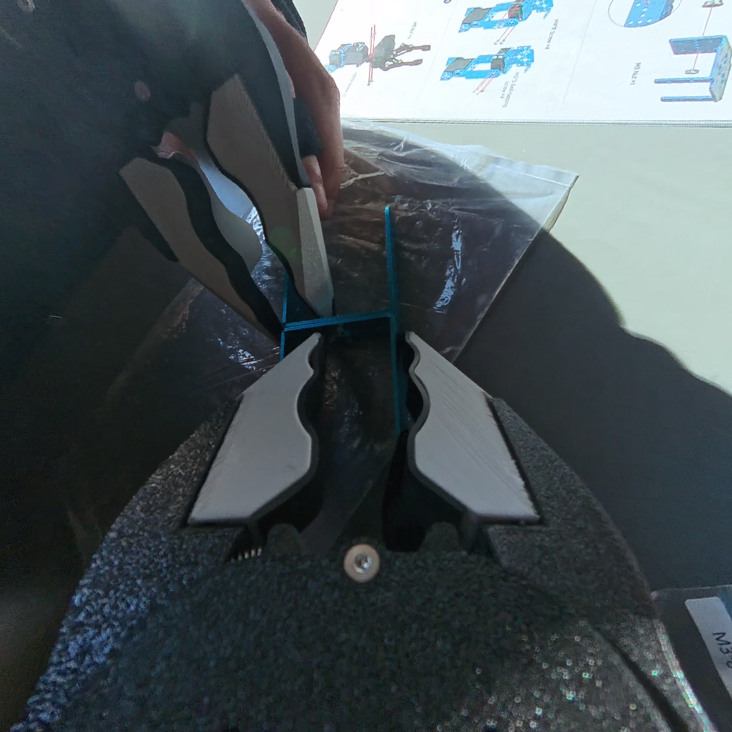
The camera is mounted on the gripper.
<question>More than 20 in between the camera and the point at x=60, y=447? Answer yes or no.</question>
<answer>no</answer>
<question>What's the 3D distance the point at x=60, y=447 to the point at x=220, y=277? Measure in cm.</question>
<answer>roughly 17.3 cm</answer>
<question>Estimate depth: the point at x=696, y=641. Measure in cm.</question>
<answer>roughly 10.2 cm</answer>
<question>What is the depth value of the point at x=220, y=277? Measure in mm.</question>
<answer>roughly 149 mm</answer>
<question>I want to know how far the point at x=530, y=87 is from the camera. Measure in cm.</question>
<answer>roughly 17.8 cm</answer>
